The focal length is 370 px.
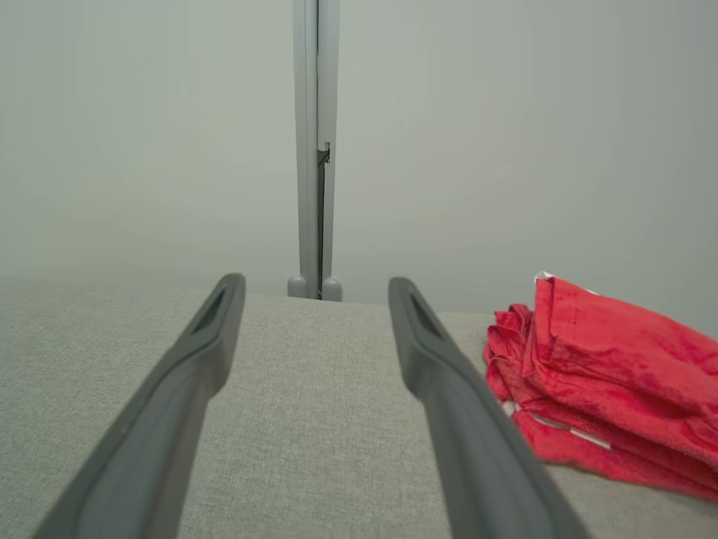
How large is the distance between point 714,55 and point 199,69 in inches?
29.72

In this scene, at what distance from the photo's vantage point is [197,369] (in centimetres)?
7.3

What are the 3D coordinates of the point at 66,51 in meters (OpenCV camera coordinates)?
(-0.511, -0.384, 0.577)

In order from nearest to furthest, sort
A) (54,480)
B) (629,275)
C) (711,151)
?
(54,480) < (711,151) < (629,275)

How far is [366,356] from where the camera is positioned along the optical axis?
34.0 centimetres

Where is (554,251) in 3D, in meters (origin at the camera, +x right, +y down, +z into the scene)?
(0.335, -0.031, 0.668)

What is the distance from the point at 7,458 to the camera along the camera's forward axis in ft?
0.689

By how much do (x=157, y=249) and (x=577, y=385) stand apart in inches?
29.68

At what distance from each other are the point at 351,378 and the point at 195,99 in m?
0.551

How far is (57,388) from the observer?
0.266 meters

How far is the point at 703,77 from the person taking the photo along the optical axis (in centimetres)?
53.6

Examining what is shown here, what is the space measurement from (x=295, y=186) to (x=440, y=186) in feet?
0.828

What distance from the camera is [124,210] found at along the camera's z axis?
0.704 metres

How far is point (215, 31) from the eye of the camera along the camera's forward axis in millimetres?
552

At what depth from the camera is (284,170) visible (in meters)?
0.641

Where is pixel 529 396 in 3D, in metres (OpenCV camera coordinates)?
(0.120, 0.089, 0.273)

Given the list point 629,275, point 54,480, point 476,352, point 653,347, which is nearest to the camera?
point 54,480

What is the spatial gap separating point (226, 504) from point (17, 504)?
0.122 meters

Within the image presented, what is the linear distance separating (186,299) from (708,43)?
76.8cm

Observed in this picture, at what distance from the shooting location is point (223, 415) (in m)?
0.260

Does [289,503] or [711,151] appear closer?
[289,503]

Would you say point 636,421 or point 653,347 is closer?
point 636,421

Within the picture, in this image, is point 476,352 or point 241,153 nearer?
point 476,352
